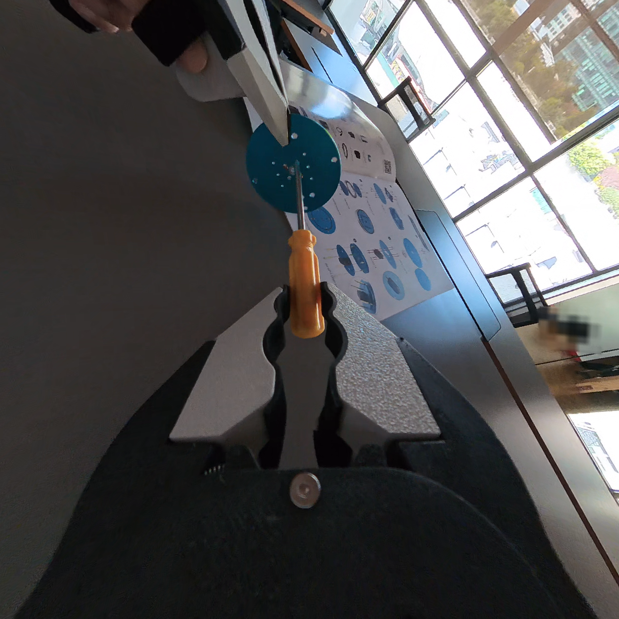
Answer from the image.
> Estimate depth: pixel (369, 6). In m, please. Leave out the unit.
3.37
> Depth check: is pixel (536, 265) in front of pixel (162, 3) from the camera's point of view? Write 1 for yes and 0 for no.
0
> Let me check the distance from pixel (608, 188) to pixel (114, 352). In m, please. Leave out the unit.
3.66
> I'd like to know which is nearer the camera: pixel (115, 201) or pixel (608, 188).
pixel (115, 201)
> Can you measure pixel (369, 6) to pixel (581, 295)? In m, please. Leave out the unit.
4.26
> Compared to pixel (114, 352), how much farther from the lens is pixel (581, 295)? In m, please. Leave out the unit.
1.95
